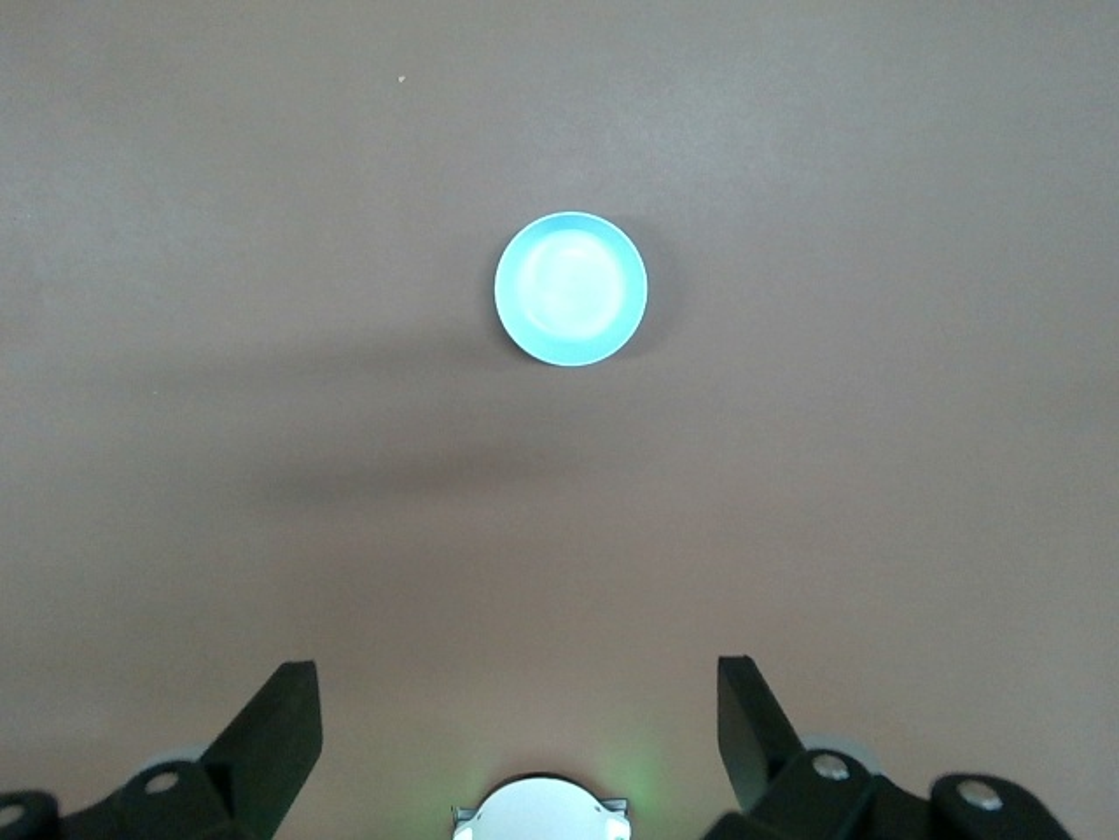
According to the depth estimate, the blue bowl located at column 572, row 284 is 57 cm from the camera.
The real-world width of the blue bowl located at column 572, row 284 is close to 12 cm.
